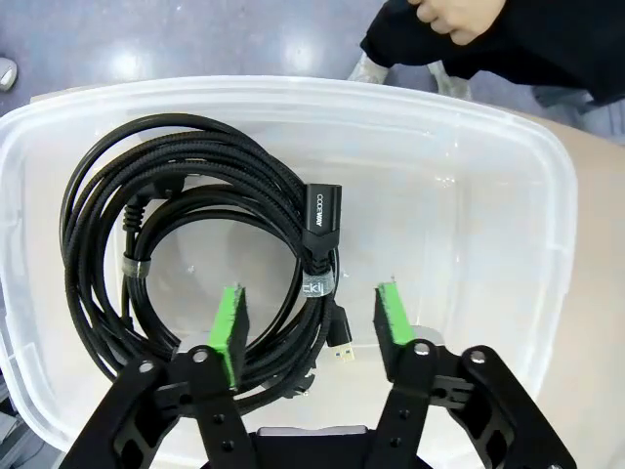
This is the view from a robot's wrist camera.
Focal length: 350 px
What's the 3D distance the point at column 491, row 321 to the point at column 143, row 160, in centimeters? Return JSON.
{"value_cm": 23.2}
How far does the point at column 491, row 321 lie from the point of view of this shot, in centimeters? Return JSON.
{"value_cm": 21.4}
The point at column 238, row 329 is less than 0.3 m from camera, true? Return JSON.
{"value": true}
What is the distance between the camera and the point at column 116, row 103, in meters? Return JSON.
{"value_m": 0.140}
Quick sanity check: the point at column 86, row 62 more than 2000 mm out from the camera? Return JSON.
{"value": false}
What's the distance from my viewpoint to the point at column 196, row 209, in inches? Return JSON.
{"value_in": 9.1}
